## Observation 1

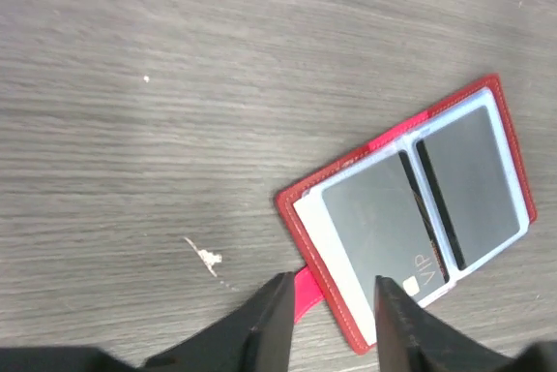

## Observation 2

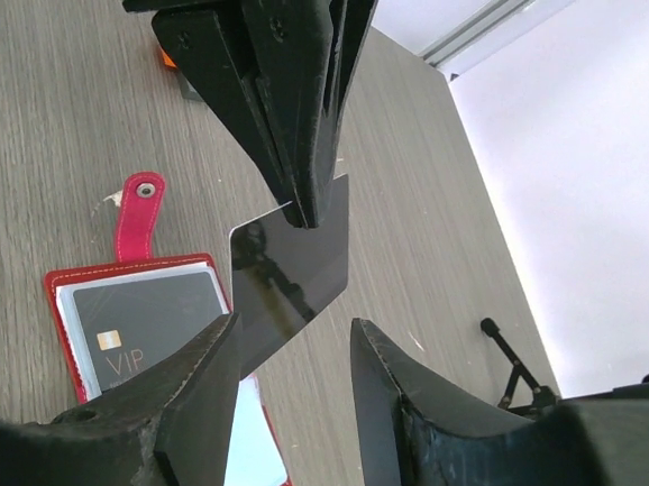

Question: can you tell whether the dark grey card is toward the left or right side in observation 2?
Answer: left

